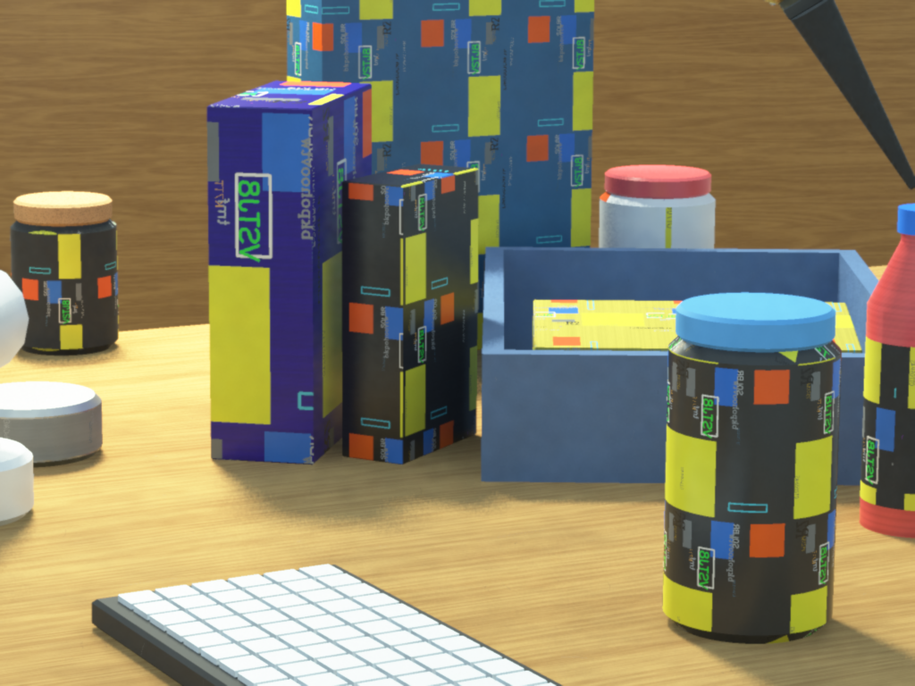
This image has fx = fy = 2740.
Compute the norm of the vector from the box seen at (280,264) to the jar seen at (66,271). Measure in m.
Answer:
0.35 meters
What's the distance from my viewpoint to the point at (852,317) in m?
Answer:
1.84 meters
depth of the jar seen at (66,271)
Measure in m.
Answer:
1.91 meters
